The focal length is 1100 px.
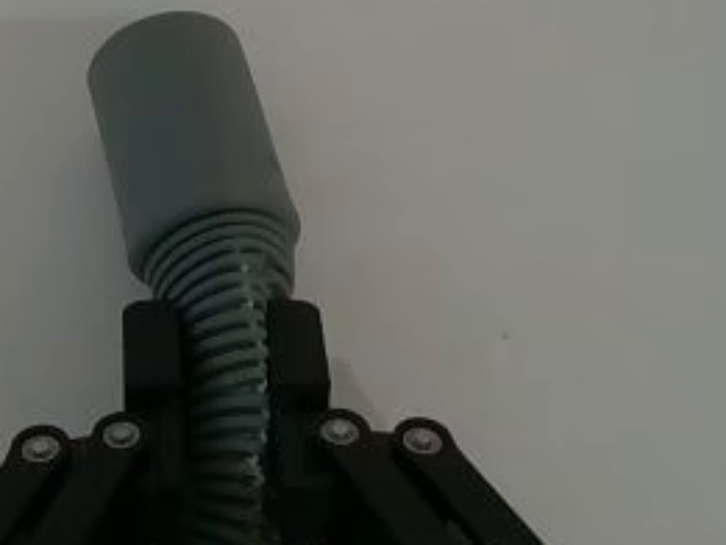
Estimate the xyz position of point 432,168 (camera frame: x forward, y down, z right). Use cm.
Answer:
(20.6, -1.9, 1.2)

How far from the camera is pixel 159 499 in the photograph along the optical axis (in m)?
0.152

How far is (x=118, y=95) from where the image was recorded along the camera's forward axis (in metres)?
0.184

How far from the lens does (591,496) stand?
18.7 cm

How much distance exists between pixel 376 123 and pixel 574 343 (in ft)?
0.175

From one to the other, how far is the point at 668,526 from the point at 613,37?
0.094m

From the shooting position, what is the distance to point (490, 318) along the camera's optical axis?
197 mm

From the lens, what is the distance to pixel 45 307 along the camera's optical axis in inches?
7.37

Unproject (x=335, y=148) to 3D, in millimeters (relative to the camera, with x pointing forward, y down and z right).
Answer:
(205, -23, -6)

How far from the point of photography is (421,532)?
0.467ft

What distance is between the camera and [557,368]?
195 mm

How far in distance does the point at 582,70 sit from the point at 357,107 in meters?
0.045

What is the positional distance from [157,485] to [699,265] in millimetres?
107

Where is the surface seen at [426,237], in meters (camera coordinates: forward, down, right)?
(0.201, -0.006, 0.011)

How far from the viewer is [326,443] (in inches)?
6.06

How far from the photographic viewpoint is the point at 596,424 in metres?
0.192

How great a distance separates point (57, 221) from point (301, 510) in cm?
7.4

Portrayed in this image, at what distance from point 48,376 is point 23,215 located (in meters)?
0.031
